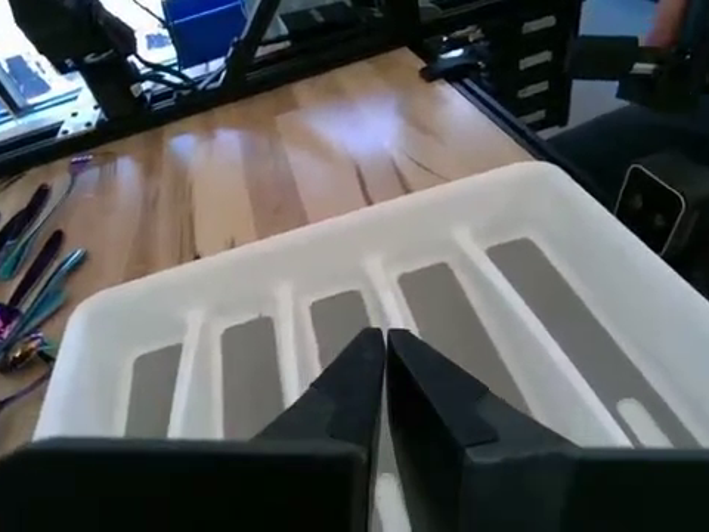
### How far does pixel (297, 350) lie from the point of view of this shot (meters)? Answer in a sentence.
The camera is 0.295m from pixel (297, 350).

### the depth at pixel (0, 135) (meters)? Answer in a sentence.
It's roughly 0.638m from the lens.

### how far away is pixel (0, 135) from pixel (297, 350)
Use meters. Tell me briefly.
About 0.613m, straight-line.

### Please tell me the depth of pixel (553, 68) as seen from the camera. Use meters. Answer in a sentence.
Pixel (553, 68) sits about 0.675m away.

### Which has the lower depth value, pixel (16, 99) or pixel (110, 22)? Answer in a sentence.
Pixel (110, 22) sits closer.

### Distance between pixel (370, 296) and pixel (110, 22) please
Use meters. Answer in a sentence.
The distance is about 0.464m.

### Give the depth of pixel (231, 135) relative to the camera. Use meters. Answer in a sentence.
Its depth is about 0.553m.

